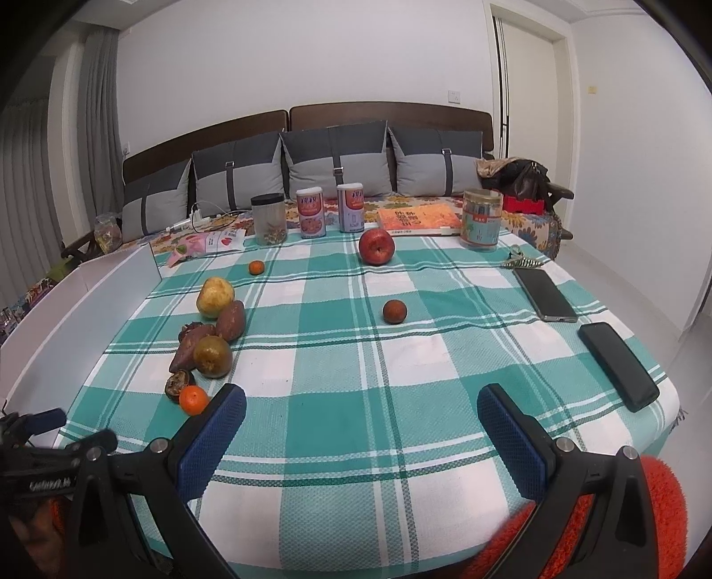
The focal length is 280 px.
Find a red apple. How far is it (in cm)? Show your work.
Pixel: (377, 246)
Edges: (376, 228), (376, 265)
Apparent span = 265 - 228 = 37 px
Actual span ≈ 6.7 cm
Distance from the camera = focal length * actual span / apparent span = 280 * 6.7 / 37 = 50.7 cm
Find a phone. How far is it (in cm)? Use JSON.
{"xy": [542, 292], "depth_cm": 39.4}
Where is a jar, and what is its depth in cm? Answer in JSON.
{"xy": [268, 208], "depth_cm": 59.9}
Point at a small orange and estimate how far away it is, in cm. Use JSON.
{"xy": [194, 399], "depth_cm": 23.5}
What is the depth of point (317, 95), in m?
1.284
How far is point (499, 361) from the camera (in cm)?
28.8
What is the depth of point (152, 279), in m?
0.490
